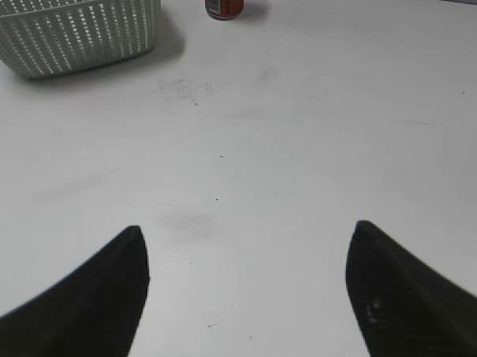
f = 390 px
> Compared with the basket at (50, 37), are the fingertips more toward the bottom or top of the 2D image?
Bottom.
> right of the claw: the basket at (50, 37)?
Nope.
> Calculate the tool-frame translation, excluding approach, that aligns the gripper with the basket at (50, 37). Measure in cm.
Left by 20.2 cm, up by 3.5 cm.
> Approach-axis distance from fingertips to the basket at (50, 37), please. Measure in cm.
33.6 cm.
